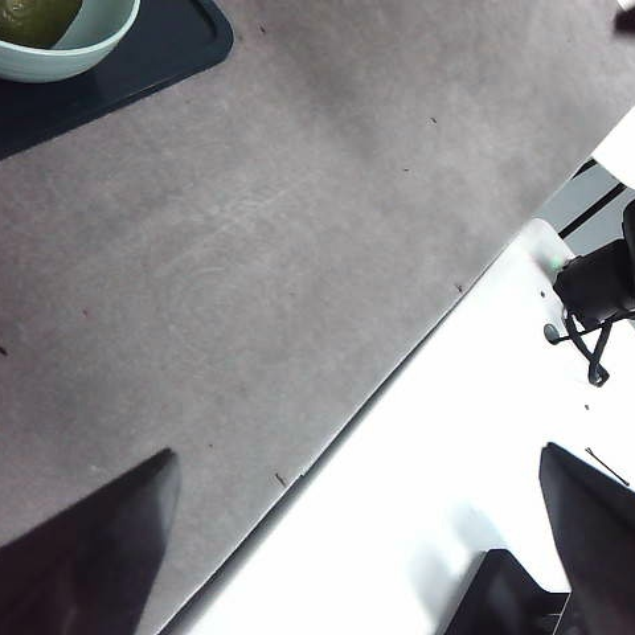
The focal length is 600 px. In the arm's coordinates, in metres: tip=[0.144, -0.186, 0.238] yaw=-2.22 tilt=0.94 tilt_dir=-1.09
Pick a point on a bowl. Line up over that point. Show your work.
Bowl: pixel (62, 54)
Spot straight below the gripper: (139, 554)
Error right in the image ≈ -0.085 m
Error up in the image ≈ 0.223 m
Image right, in the arm's axes = (cos(yaw), sin(yaw)) = (cos(-2.22), sin(-2.22)) = (-0.605, -0.797)
Image up, in the arm's axes = (-sin(yaw), cos(yaw)) = (0.797, -0.605)
Move = error right × image right + error up × image up = -0.085 × (-0.605, -0.797) + 0.223 × (0.797, -0.605) = (0.229, -0.067) m
New position = tip + move = (0.144, -0.186) + (0.229, -0.067) = (0.373, -0.253) m
Length of the move = √(0.229² + (-0.067)²) = 0.239 m
Lined up to begin with (within 0.02 m)? 0.239 ≥ 0.02, so no
